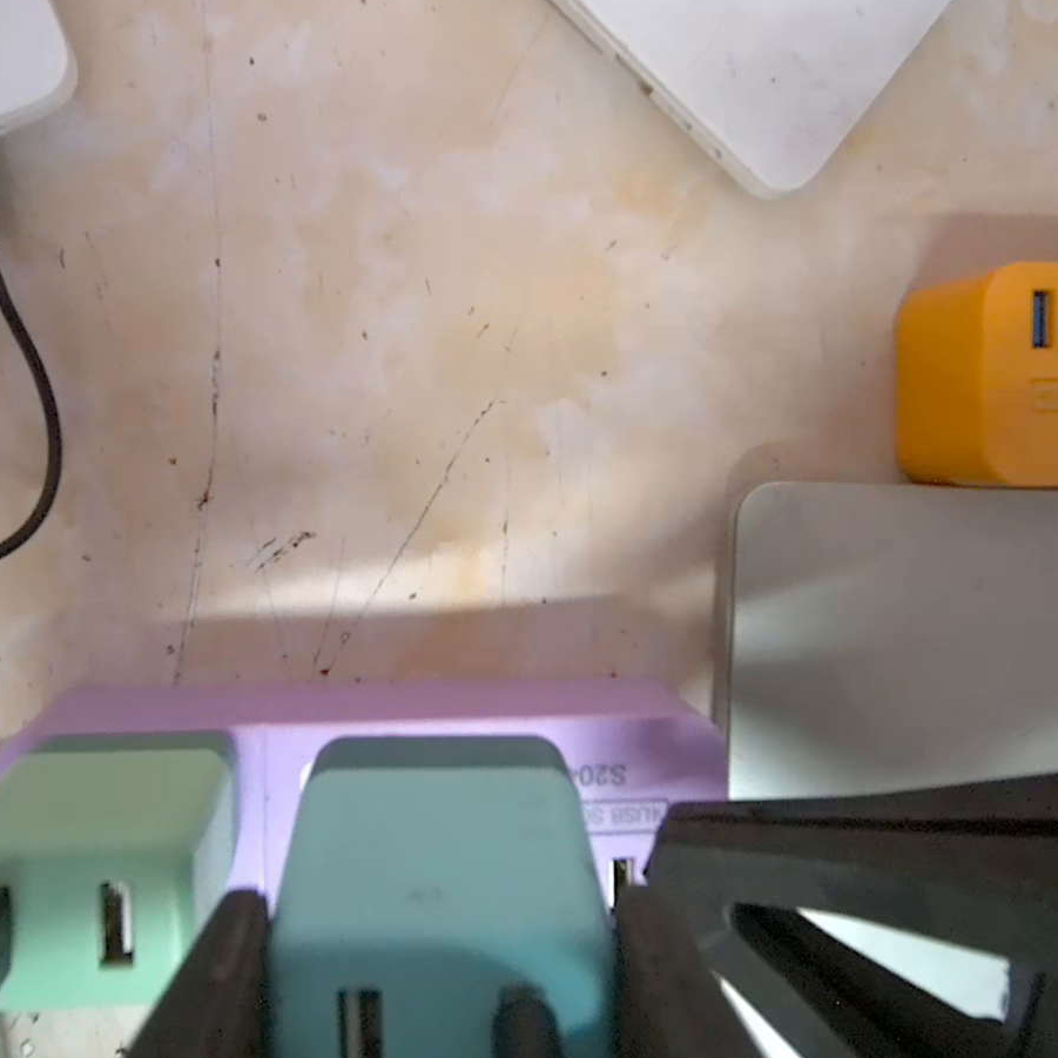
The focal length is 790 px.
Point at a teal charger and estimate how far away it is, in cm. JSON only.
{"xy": [439, 884], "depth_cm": 9.5}
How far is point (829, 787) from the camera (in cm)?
19.8
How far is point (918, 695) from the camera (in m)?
0.199
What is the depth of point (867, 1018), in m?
0.137
